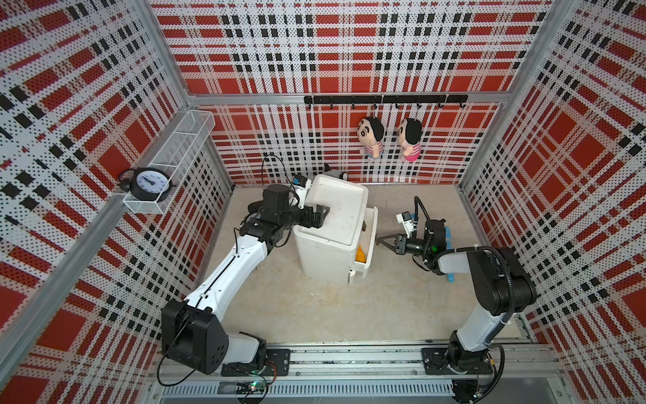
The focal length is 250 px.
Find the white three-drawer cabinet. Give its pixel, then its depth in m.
(332, 251), 0.733 m
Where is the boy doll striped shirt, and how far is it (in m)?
(370, 130), 0.929 m
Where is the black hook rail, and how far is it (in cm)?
(353, 99), 90.5 cm
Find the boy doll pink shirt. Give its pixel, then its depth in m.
(410, 131), 0.949 m
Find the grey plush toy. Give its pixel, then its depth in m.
(342, 174), 0.974 m
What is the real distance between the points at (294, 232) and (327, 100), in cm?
50.9
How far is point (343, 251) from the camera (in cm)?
73.1
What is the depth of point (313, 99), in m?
0.896
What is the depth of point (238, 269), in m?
0.487
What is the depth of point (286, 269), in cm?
95.7
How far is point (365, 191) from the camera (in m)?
0.877
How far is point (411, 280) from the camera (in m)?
0.926
